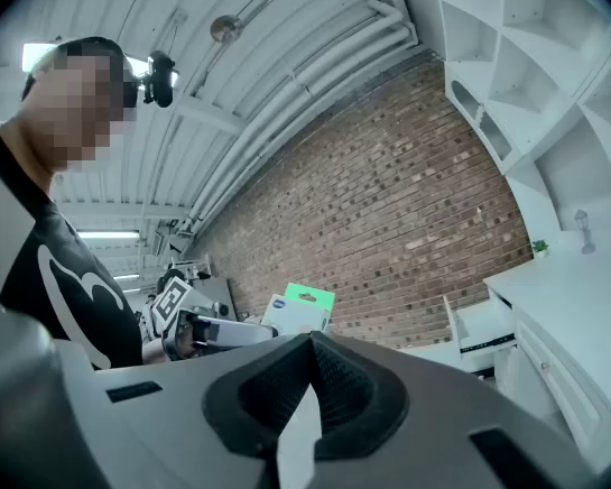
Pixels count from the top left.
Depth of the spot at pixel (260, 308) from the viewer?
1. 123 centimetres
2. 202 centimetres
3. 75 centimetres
2. 202 centimetres
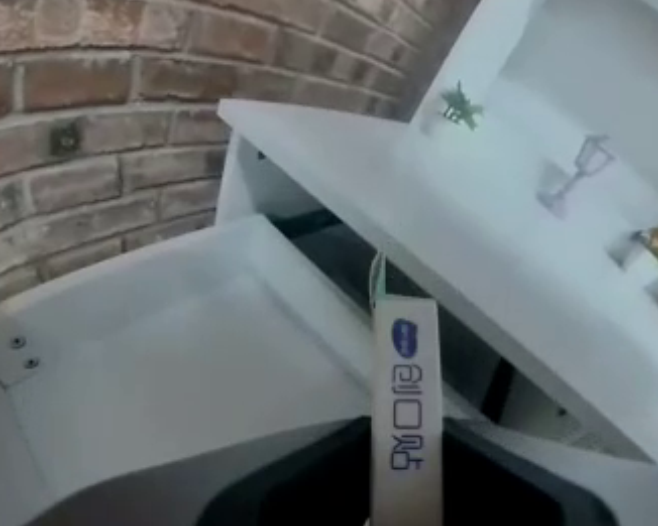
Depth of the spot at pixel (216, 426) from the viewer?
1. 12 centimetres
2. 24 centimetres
2. 24 centimetres
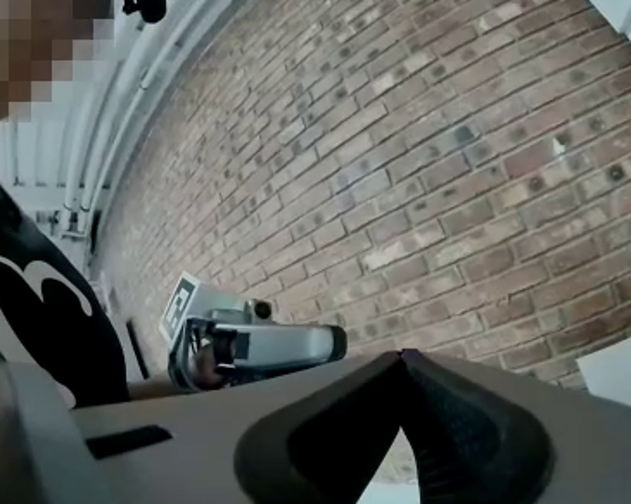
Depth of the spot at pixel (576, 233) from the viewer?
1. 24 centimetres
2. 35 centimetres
2. 35 centimetres
